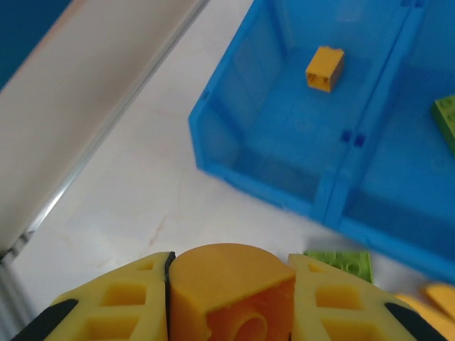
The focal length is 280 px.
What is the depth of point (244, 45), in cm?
30.5
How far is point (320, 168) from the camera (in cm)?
33.0
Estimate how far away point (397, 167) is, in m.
0.301
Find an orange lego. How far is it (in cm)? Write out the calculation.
Location: (227, 273)
Opposite edges: (170, 292), (293, 292)
Size in the image = 293 - 170 = 123 px
True size ≈ 3.0 cm
Depth = focal length · true size / size in the image = 280 · 3.0 / 123 = 6.8 cm
